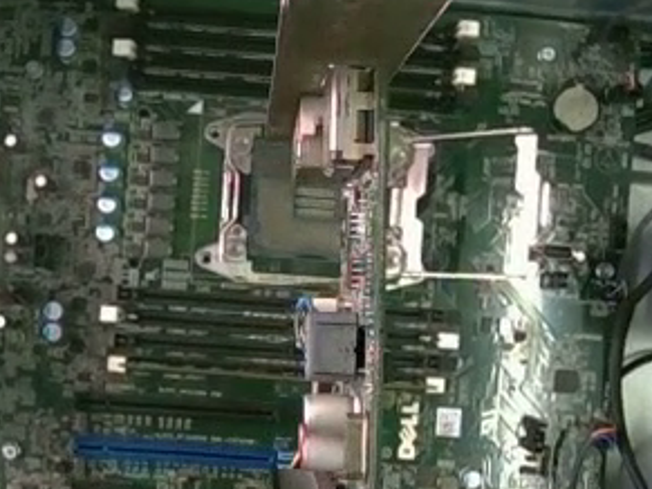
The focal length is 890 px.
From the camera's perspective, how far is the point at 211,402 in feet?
1.274

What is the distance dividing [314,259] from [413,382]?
7.1cm

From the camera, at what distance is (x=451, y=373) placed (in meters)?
0.397

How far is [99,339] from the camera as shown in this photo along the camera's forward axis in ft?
1.270

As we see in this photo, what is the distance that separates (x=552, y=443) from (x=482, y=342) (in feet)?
0.186

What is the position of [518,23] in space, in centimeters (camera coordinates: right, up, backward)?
(8.5, 9.7, -41.2)

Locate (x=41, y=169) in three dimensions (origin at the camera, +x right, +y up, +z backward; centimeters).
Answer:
(-12.6, 3.3, -39.1)

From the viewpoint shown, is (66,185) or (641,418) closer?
(66,185)

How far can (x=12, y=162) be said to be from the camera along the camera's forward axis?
0.390 m

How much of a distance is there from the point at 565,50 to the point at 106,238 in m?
0.222

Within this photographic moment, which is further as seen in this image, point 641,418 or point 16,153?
point 641,418

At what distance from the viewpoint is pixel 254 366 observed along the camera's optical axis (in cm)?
39.1

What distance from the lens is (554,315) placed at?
40.6 cm

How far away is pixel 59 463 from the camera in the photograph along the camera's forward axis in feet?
1.258

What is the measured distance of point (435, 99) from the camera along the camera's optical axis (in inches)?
15.91

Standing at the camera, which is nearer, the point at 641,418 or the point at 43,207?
the point at 43,207

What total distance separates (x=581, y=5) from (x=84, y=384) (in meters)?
0.275

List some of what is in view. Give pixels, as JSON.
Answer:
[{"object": "processor socket", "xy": [310, 198]}]
